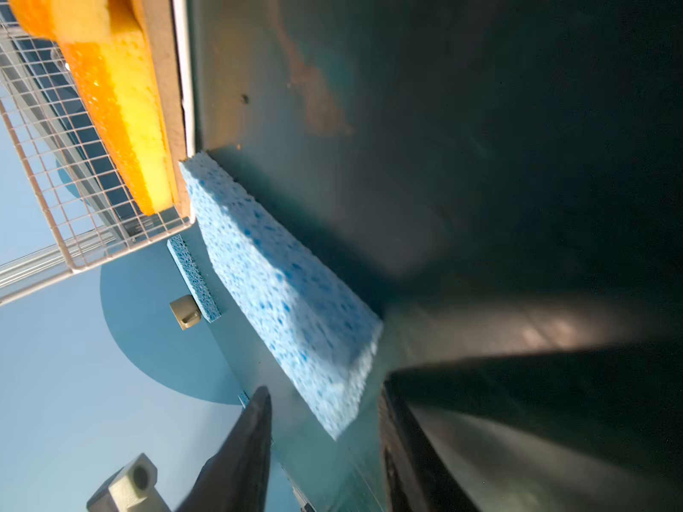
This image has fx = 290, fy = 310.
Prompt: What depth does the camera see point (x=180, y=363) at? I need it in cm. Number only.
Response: 74.6

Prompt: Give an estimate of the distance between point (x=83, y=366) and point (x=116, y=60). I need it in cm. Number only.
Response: 84.5

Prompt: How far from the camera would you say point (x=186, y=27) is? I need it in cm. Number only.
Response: 9.1

